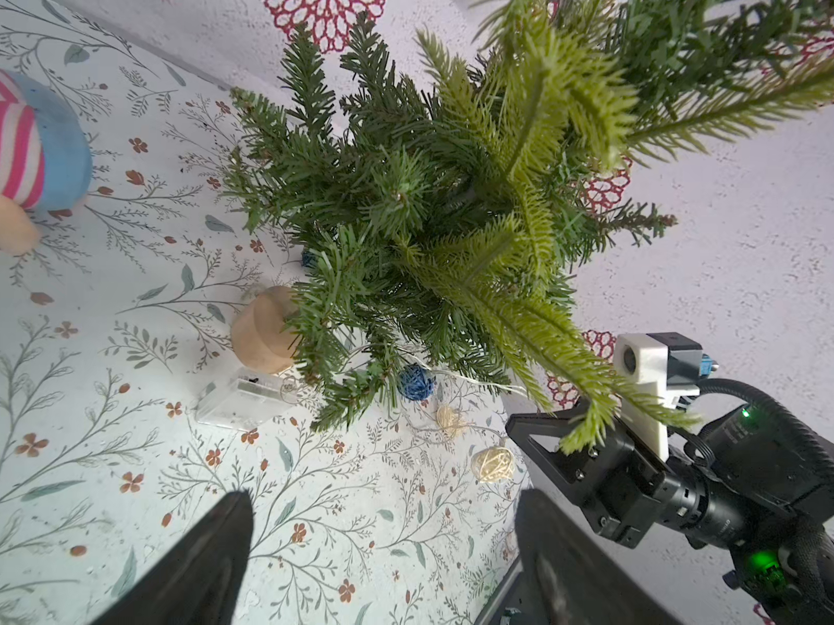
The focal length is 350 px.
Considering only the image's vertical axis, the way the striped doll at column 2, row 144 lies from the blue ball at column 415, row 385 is up.
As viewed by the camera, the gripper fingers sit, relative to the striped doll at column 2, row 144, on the right.
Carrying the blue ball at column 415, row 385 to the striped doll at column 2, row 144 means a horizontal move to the left in the frame.
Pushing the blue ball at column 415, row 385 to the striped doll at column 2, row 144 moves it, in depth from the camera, closer
